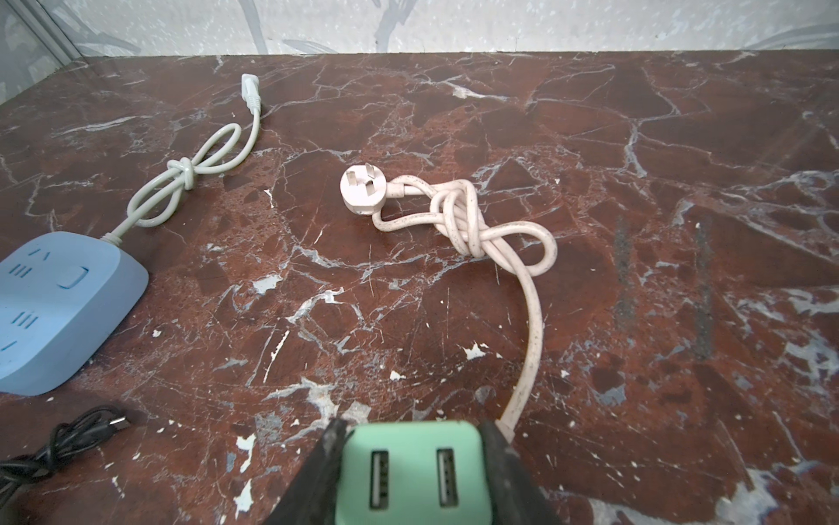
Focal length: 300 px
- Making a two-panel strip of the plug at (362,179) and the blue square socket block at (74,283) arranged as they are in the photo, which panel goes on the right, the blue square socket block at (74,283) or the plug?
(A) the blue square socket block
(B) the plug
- (B)
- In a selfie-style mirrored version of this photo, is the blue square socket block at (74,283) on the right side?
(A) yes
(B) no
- (A)
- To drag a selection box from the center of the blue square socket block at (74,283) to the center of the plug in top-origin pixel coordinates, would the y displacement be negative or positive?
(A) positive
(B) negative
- (B)
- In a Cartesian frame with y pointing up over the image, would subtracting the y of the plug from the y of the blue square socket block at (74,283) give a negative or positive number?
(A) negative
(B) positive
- (A)
